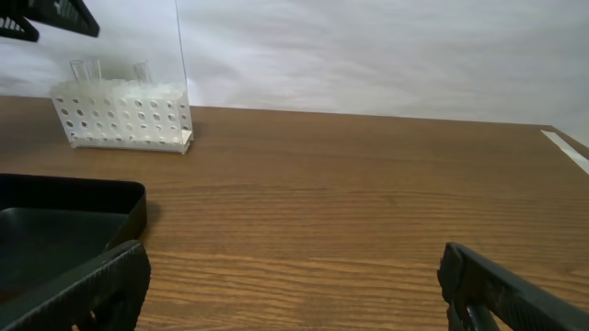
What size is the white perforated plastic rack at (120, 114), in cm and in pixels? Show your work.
Actual span ≈ 19.0 cm
Opposite edges: (57, 111), (190, 118)
Span in the image = √((190 - 57)² + (118 - 111)²) = 133 px
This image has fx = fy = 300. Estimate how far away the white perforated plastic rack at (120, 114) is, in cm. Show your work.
Depth = focal length · actual span / span in the image = 300 · 19.0 / 133 = 42.9 cm
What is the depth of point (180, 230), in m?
0.33
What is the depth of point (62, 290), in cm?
6.8
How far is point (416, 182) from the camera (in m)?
0.43
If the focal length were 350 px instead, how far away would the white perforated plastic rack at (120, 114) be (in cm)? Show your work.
Depth = focal length · actual span / span in the image = 350 · 19.0 / 133 = 50.0 cm
